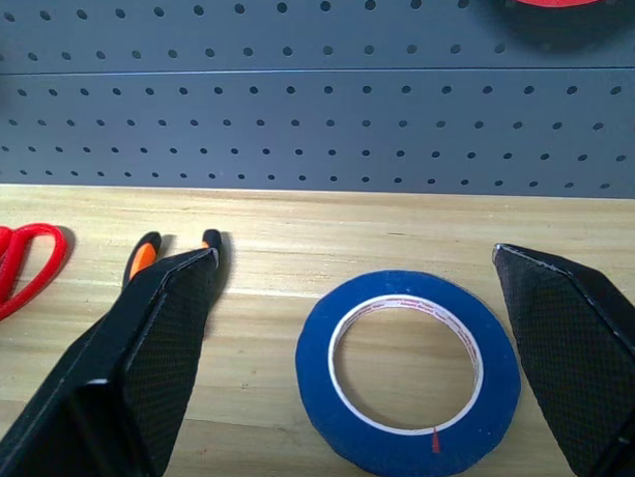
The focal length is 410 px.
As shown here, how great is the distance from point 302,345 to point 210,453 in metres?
0.070

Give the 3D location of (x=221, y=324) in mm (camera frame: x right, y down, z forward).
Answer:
(-59, 52, 249)

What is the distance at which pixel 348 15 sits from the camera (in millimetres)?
228

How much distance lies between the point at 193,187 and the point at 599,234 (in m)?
0.303

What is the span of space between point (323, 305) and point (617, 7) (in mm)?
224

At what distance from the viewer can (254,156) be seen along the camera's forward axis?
0.310m

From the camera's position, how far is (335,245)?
0.284 meters

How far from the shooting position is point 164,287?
0.072m

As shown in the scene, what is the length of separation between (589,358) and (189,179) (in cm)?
31.4

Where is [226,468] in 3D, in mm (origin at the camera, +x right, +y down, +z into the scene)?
(-44, 112, 197)

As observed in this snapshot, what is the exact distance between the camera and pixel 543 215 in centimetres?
28.8

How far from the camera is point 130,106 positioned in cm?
28.7

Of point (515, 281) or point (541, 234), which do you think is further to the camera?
point (541, 234)

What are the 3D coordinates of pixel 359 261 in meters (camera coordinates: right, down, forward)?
(0.028, 0.015, 0.272)

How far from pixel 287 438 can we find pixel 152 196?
0.734ft

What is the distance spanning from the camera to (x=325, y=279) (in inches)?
10.45

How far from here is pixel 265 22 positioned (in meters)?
0.235

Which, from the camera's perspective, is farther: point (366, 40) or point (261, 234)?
point (261, 234)

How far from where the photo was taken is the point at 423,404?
0.681 feet

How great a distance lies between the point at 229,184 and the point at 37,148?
0.515 feet

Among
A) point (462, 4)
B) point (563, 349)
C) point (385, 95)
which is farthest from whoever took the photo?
point (385, 95)

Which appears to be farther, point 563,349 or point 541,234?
point 541,234

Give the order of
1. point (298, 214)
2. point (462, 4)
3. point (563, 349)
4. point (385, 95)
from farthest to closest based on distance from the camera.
1. point (298, 214)
2. point (385, 95)
3. point (462, 4)
4. point (563, 349)
